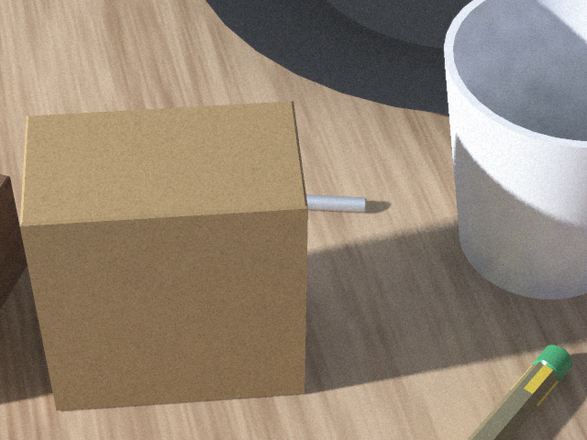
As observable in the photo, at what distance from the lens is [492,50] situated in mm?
498

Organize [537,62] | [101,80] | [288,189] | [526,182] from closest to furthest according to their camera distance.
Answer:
1. [288,189]
2. [526,182]
3. [537,62]
4. [101,80]

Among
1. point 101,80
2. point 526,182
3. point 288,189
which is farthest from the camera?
point 101,80

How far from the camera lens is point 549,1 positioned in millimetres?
494

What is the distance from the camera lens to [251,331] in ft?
1.470

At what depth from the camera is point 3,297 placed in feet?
1.638

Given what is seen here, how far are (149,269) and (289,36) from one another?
19.2 cm

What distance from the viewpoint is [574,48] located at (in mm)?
504

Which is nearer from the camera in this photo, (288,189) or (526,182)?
(288,189)

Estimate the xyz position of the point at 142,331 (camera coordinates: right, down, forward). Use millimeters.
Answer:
(-47, 35, 443)

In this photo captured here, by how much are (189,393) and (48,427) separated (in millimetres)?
48

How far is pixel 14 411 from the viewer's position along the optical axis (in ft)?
1.542

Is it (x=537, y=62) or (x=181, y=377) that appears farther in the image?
(x=537, y=62)

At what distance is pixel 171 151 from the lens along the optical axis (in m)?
0.424

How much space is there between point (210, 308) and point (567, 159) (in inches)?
4.73

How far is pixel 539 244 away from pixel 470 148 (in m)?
0.043

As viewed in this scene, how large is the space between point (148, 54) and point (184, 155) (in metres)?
0.183

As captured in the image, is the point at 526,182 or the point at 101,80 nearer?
the point at 526,182

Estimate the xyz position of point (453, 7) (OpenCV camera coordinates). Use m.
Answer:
(0.070, -0.092, 0.613)

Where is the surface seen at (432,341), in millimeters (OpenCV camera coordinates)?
(48, 42, 491)

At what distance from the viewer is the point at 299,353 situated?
1.504 ft

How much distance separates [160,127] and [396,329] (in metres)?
0.120

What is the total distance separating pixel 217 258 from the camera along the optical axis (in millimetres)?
421
